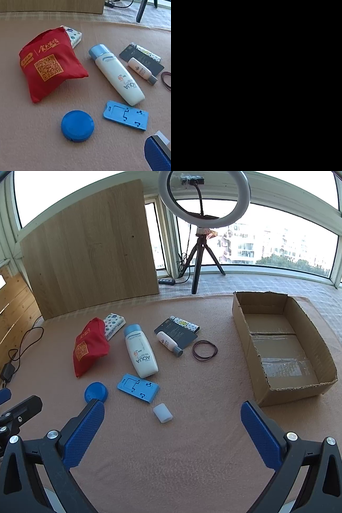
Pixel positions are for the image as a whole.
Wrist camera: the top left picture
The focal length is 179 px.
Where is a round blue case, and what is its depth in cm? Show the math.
Position in the image: (77, 126)
Edge pixels: (60, 126), (94, 126)
Span in the image = 94 - 60 = 34 px
True span ≈ 5.1 cm
Depth = focal length · true span / span in the image = 179 · 5.1 / 34 = 26.8 cm
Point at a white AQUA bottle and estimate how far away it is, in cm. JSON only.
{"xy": [116, 74], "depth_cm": 31.5}
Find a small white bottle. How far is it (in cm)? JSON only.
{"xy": [143, 71], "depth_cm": 34.1}
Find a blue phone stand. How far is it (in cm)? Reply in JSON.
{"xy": [125, 115], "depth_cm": 28.4}
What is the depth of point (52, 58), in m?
0.29
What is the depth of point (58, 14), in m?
0.48
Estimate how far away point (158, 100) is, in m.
0.32
